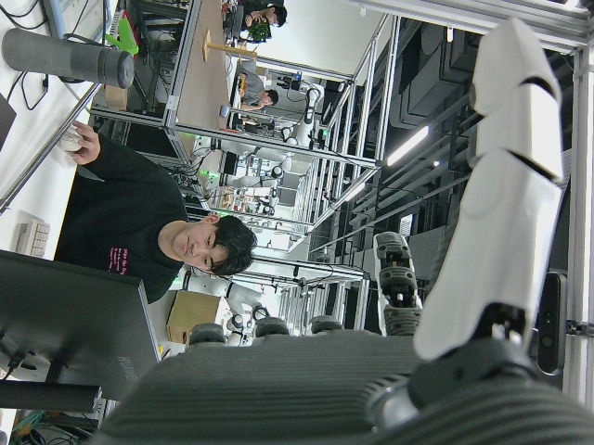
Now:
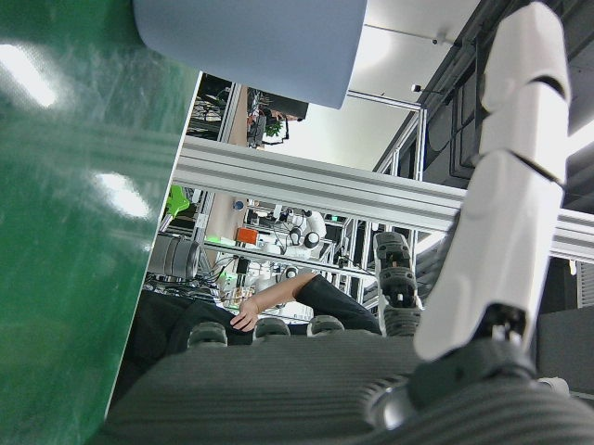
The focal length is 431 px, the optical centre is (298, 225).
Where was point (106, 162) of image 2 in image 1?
out of view
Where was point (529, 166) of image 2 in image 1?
moved
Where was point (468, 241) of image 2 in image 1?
on the gripper
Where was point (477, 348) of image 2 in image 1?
on the gripper
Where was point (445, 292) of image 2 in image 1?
on the gripper
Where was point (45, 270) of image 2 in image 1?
out of view
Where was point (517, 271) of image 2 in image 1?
moved
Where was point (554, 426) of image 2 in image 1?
on the gripper
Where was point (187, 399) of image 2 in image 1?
on the gripper
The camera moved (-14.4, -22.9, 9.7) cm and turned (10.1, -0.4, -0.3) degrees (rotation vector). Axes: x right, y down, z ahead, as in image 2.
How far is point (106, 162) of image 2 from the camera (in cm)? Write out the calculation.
Same point in image 1: out of view, so can't triangulate
Depth ~ 19.9 cm
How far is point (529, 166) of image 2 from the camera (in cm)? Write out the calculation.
Same point in image 1: it moved, so can't triangulate
Depth ~ 9.9 cm
